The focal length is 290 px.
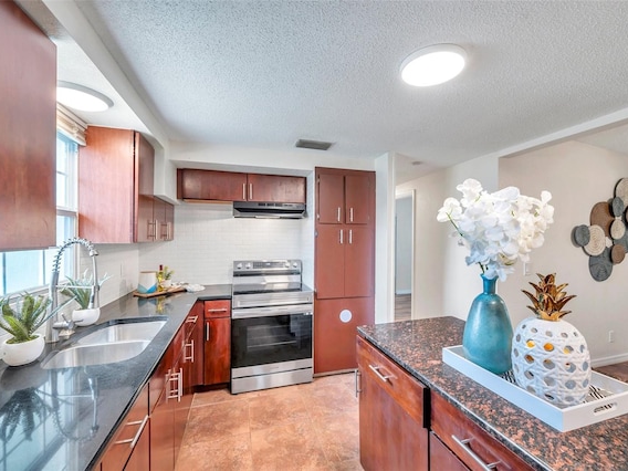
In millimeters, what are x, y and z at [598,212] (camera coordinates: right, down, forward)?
(3249, -258, 3150)

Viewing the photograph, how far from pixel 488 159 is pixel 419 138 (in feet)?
3.13

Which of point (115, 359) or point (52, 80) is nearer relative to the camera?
point (52, 80)

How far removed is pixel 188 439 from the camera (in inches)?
82.0

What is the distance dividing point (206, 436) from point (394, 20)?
108 inches

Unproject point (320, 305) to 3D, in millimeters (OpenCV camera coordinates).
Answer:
(72, 734, 2987)

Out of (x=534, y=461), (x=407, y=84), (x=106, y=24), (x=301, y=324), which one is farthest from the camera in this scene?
(x=301, y=324)

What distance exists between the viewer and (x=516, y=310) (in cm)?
282

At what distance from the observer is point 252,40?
4.17 feet

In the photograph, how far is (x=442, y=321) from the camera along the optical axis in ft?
5.83

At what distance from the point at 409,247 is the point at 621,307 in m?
3.95

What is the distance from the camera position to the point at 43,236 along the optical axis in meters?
1.07

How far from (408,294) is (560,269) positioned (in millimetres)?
4073

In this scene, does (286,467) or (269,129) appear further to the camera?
(269,129)

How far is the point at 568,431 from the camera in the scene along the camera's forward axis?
0.75 m

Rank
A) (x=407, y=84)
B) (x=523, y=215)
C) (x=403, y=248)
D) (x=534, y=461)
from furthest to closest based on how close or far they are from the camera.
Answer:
(x=403, y=248) > (x=407, y=84) > (x=523, y=215) > (x=534, y=461)

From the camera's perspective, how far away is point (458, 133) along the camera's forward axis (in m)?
2.34

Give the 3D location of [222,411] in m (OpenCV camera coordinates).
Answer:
(-0.75, 1.47, 2.41)

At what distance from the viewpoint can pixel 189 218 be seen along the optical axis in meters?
3.20

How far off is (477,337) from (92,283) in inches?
81.4

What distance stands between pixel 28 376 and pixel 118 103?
136 centimetres

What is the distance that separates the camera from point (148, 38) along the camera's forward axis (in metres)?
1.27

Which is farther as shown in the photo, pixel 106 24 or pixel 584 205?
pixel 584 205
